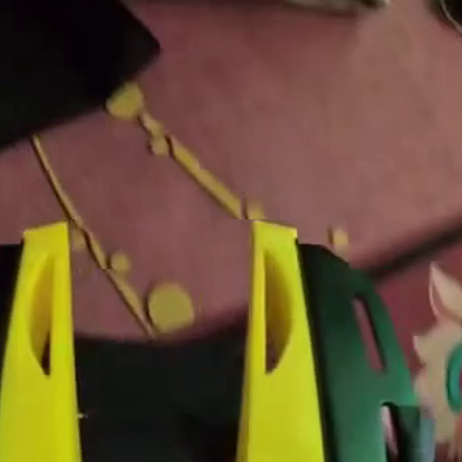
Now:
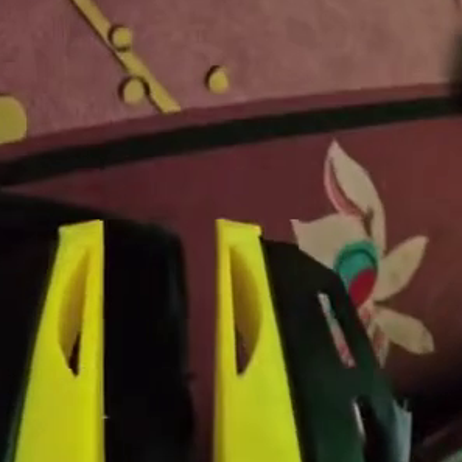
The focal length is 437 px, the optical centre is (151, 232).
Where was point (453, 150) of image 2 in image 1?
out of view
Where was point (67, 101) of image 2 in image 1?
[222, 282]
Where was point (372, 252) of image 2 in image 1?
out of view
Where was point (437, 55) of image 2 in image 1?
out of view
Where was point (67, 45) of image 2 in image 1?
[211, 229]
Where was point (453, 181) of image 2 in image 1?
out of view
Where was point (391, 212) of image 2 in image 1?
out of view
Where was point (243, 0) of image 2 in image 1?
[341, 158]
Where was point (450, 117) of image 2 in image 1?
out of view
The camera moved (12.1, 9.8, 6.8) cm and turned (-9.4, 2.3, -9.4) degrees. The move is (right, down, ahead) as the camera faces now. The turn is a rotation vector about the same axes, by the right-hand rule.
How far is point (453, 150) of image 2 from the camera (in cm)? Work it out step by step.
In image 1: out of view, so can't triangulate
Depth by eye ~ 38.7 cm
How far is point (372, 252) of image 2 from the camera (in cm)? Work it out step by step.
In image 1: out of view, so can't triangulate
Depth by eye ~ 37.4 cm
